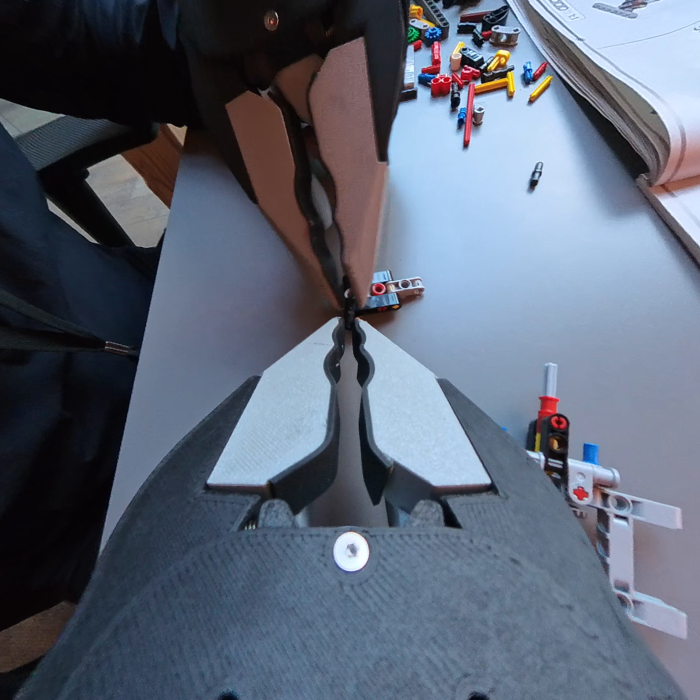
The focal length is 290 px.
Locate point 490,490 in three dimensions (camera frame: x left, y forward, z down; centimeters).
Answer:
(-3.1, 6.4, 3.1)

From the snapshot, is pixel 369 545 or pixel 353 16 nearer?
pixel 369 545

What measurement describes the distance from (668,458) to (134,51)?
16.86 inches

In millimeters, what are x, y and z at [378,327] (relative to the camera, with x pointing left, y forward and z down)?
(-17, 177, -14)

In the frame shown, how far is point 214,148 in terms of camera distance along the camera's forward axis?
27.4 cm

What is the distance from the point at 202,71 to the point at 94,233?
1.570 ft

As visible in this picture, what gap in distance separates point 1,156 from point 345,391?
0.967 feet

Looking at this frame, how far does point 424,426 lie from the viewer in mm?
79

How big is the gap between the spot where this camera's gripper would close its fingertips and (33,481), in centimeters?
25.8

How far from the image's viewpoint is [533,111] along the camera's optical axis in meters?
0.21

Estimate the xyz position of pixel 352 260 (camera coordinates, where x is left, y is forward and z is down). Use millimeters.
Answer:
(-1, 136, -42)

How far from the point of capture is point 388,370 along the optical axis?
99mm

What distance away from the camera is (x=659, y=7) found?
20.9cm

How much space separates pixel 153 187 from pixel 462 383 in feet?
3.84

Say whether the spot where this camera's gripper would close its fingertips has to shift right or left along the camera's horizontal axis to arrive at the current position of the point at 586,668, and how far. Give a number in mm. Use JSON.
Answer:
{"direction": "right", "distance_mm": 32}

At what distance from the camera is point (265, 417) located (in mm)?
81

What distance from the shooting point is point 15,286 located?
20.2 centimetres

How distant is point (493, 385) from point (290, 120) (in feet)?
0.51

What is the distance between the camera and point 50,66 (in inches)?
9.26

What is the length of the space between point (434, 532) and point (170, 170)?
3.831ft

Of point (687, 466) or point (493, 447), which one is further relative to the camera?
point (687, 466)

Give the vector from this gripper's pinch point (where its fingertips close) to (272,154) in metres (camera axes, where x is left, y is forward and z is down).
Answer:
(0.034, -0.023, -0.073)

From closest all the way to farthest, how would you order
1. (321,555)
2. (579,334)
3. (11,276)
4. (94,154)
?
(321,555), (579,334), (11,276), (94,154)

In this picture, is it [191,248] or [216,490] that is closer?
[216,490]

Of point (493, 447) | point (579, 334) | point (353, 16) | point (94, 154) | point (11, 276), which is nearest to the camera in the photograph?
point (493, 447)

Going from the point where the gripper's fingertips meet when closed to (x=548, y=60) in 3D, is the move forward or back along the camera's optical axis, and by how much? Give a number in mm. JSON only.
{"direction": "forward", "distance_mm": 73}

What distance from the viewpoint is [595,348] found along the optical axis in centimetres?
14.9
